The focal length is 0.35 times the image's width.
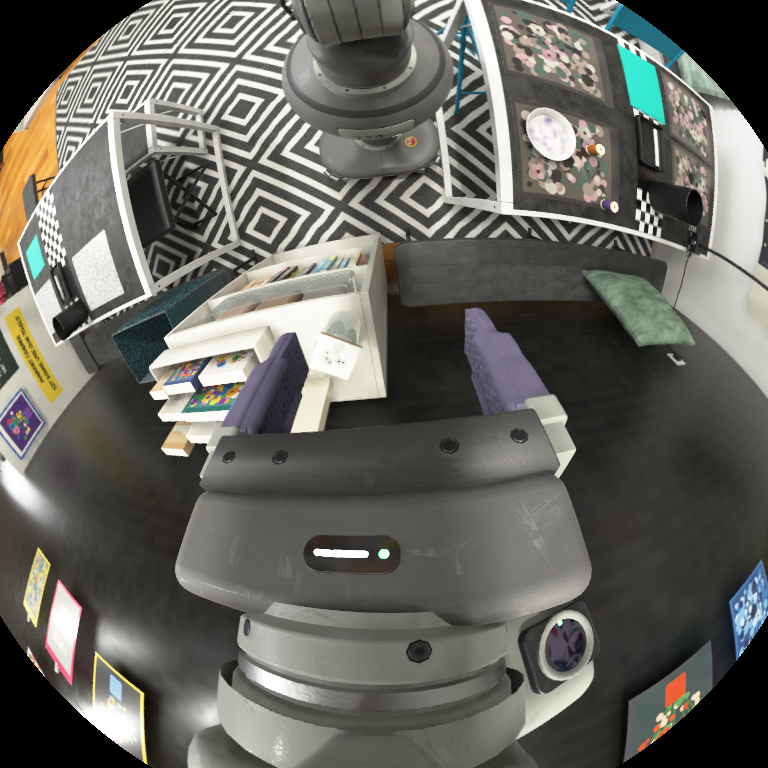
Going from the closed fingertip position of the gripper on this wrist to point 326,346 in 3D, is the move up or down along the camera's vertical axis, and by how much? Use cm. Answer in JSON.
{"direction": "up", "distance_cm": 4.0}

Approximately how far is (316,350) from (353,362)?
70 mm

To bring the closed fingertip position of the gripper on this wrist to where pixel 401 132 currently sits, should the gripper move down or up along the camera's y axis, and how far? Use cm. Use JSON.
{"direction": "up", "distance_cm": 46.3}

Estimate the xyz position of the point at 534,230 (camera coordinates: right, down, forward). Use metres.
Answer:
(0.829, -0.845, 1.161)

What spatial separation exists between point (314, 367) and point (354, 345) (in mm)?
91

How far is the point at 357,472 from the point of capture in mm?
59

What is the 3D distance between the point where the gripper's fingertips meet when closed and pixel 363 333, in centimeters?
43.8

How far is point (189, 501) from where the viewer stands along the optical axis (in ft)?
1.711

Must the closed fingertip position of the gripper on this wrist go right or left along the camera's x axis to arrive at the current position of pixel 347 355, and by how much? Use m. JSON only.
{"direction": "left", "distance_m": 0.063}

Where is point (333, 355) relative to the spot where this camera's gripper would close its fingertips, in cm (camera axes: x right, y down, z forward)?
(-8.8, -2.6, 32.2)

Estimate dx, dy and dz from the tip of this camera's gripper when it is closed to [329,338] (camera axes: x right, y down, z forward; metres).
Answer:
(-0.092, -0.053, 0.300)

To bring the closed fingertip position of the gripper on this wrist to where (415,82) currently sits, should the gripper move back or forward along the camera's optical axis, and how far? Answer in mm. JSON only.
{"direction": "forward", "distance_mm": 90}

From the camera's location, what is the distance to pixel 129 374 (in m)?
1.195

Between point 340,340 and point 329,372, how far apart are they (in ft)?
0.241

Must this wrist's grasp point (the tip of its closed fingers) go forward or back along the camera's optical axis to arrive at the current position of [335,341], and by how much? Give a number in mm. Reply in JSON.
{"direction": "forward", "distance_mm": 304}

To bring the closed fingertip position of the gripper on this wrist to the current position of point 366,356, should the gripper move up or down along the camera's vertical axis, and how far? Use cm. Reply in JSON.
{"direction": "up", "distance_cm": 3.8}

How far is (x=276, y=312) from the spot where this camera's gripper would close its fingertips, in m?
0.474

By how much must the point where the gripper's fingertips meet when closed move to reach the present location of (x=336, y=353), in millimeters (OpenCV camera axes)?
(-83, -29, 319)

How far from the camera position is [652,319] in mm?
631

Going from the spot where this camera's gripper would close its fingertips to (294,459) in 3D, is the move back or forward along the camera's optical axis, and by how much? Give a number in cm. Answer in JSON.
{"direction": "back", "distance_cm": 8.7}
